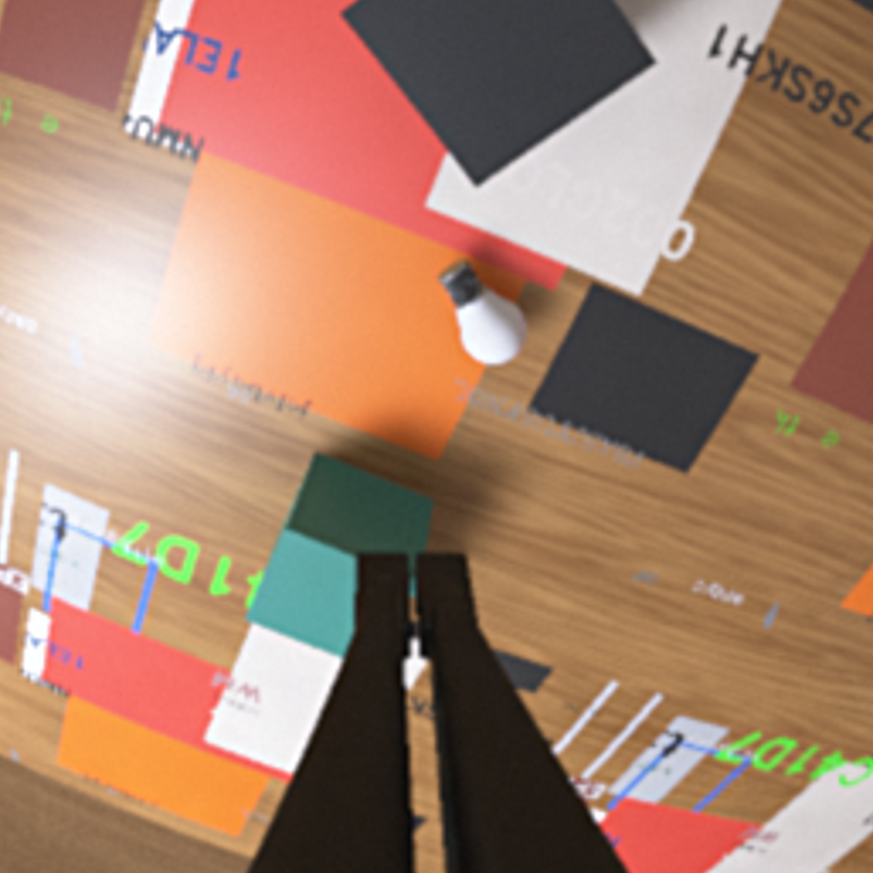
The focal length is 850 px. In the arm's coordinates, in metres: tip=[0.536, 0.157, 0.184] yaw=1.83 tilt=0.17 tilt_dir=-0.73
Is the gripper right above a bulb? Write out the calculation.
Bulb: at (484, 314)
Where the gripper would land: (453, 306)
Gap right in the picture ≈ 0.011 m
Gap up in the picture ≈ 0.005 m
Picture right, in the arm's axes = (cos(yaw), sin(yaw)) = (cos(1.83), sin(1.83)) = (-0.256, 0.967)
Picture up, in the arm's axes = (-sin(yaw), cos(yaw)) = (-0.967, -0.256)
Move = gap right × picture right + gap up × picture up = 0.011 × (-0.256, 0.967) + 0.005 × (-0.967, -0.256) = (-0.008, 0.009) m
Goal = tip + move = (0.536, 0.157) + (-0.008, 0.009) = (0.528, 0.166) m
Length of the move = √((-0.008)² + 0.009²) = 0.012 m
Lined up (within 0.02 m)? 0.012 < 0.02, so yes
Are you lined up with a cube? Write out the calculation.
Cube: at (327, 548)
Where the gripper would land: (453, 306)
Gap right in the picture ≈ -0.034 m
Gap up in the picture ≈ -0.070 m
Picture right, in the arm's axes = (cos(yaw), sin(yaw)) = (cos(1.83), sin(1.83)) = (-0.256, 0.967)
Picture up, in the arm's axes = (-sin(yaw), cos(yaw)) = (-0.967, -0.256)
Move = gap right × picture right + gap up × picture up = -0.034 × (-0.256, 0.967) + (-0.070) × (-0.967, -0.256) = (0.076, -0.015) m
Goal = tip + move = (0.536, 0.157) + (0.076, -0.015) = (0.612, 0.142) m
Length of the move = √(0.076² + (-0.015)²) = 0.077 m
Lined up (within 0.02 m)? 0.077 ≥ 0.02, so no
